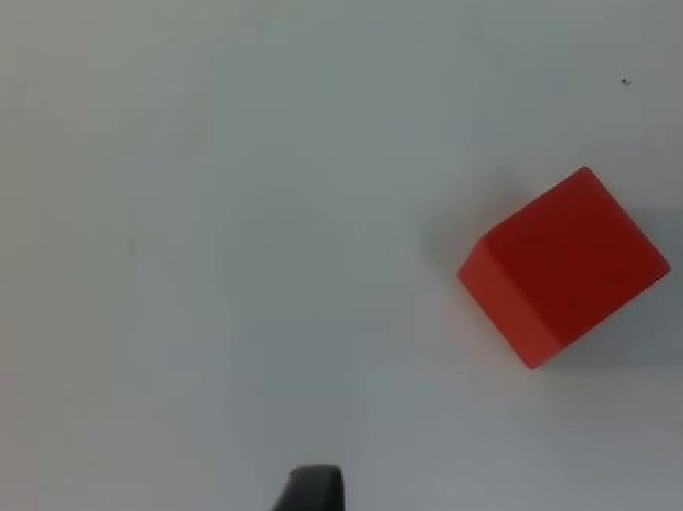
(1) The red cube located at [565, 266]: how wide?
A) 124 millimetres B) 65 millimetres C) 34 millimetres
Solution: B
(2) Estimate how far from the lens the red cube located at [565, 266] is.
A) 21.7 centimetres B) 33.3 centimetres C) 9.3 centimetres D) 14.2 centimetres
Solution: B
